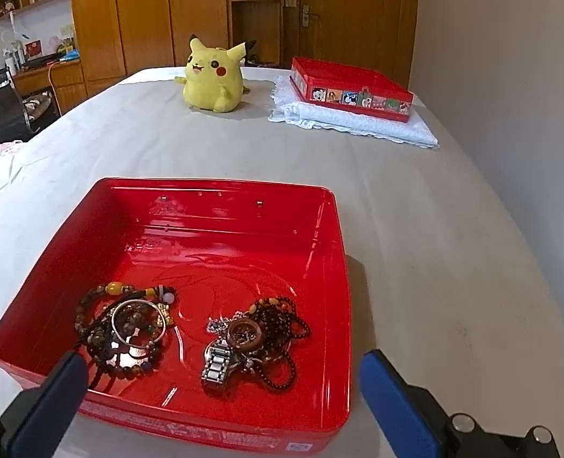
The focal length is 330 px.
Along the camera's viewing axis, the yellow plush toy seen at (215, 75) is 58.9 cm out.
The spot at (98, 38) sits 173.7 cm from the camera.
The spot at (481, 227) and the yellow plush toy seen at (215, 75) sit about 53.4 cm from each other.
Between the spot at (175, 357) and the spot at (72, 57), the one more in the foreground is the spot at (175, 357).
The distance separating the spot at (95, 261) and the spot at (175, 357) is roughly 14.2 cm.
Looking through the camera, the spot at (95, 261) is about 30.0 cm away.
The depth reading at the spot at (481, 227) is 42.8 cm.
